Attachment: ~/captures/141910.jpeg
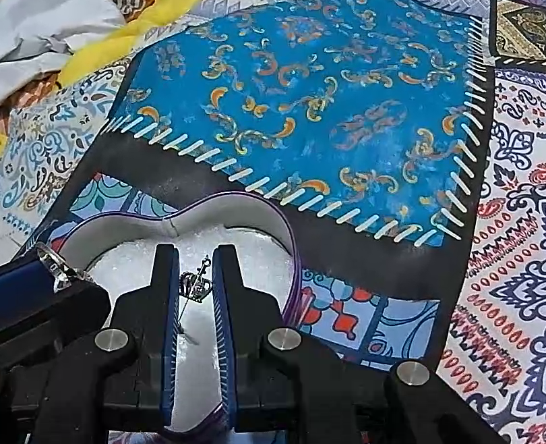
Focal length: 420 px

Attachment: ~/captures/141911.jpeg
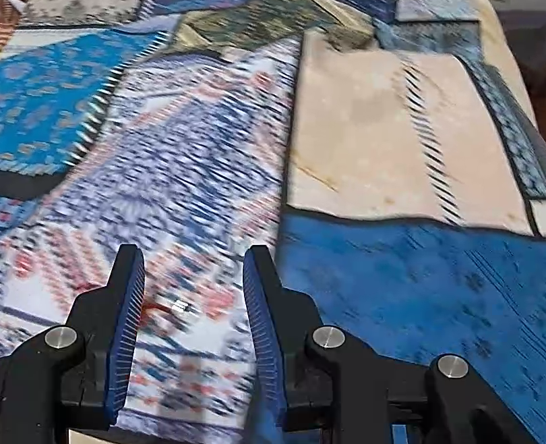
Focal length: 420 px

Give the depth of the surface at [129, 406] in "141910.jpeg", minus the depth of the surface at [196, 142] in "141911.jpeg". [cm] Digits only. -17.6
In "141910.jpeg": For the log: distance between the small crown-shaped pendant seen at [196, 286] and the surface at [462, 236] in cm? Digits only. 12.5
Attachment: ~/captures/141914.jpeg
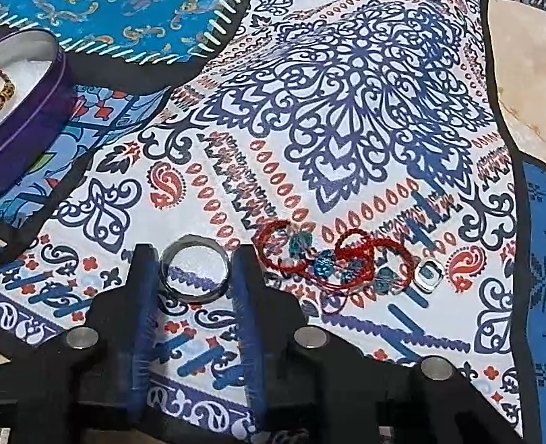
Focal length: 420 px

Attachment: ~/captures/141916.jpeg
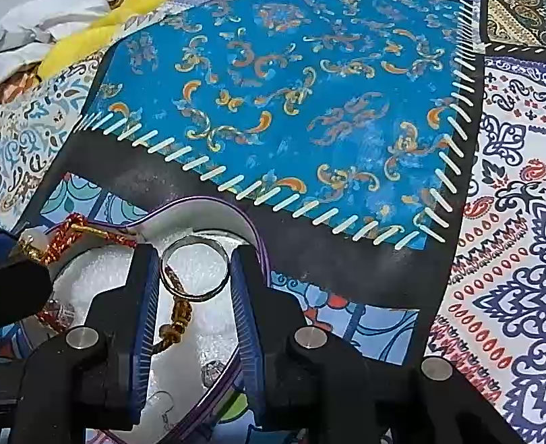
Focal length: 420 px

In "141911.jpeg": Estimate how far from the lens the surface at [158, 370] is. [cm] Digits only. 16.6
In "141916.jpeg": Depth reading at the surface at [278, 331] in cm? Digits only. 8.9
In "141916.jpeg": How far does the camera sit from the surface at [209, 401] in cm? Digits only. 12.8
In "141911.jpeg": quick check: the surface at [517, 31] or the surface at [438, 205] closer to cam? surface at [438, 205]
